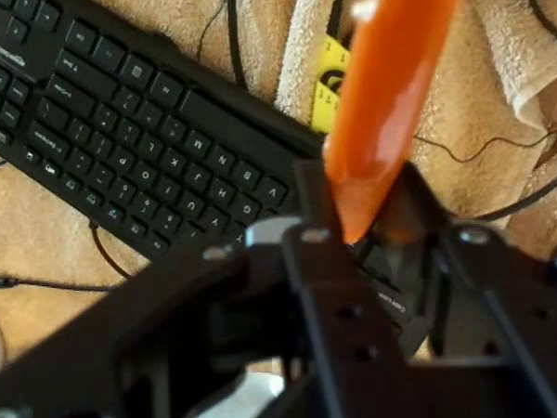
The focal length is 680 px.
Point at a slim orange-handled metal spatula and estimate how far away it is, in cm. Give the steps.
Pixel: (403, 32)
Opposite edges: (354, 25), (442, 52)
Span in the image = sqrt((442 - 354)^2 + (52 - 25)^2) = 92 px
Real span: about 1.8 cm
Distance = focal length * real span / span in the image = 680 * 1.8 / 92 = 13.3 cm
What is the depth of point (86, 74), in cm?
45.6
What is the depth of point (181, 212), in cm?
44.9
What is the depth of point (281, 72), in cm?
42.0
